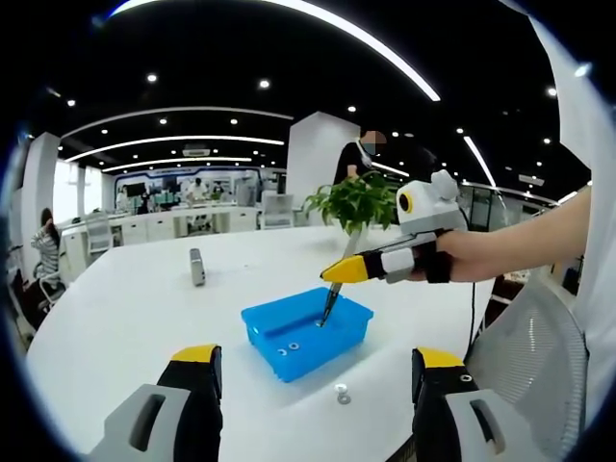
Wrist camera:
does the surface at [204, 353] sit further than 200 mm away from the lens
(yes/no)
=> no
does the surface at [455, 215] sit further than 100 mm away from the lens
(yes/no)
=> yes
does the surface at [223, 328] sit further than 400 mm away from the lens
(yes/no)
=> no
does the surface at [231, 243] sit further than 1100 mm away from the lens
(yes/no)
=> no
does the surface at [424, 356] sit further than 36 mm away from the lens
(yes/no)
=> yes
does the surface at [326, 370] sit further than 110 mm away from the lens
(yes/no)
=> yes
